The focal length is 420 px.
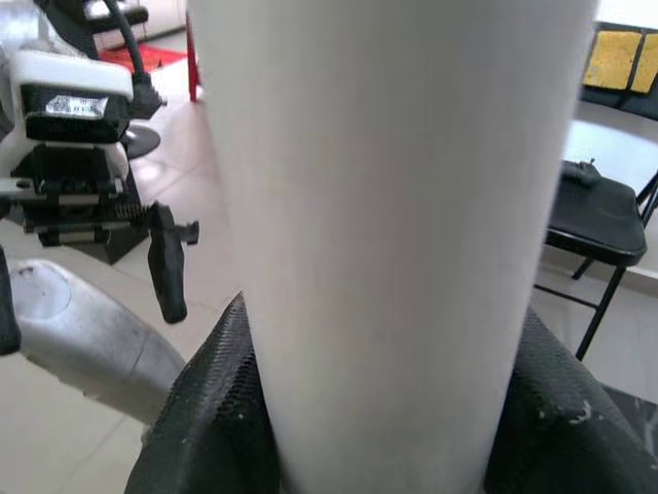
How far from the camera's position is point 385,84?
45 millimetres

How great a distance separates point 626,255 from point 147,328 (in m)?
0.90

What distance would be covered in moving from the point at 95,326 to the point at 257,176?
479mm

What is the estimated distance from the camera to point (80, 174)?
0.22m

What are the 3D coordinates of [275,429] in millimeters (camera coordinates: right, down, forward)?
(-8, 28, 62)

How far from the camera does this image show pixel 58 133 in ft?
0.65

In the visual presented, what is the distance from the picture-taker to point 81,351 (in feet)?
1.44

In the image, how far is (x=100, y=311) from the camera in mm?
463

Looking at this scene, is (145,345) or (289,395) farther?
(145,345)

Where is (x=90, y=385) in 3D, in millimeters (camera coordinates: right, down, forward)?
(-258, 156, 453)

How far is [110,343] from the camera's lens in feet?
1.51

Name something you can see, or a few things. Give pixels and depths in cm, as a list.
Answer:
- leg (396, 205): 5.1 cm

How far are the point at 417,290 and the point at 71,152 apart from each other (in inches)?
8.69

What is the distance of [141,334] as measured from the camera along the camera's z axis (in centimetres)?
49.2

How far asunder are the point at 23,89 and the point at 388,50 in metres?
0.19

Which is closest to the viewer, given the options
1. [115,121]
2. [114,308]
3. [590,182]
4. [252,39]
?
[252,39]

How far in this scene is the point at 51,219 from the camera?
0.23 meters

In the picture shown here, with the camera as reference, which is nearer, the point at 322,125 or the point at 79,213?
the point at 322,125
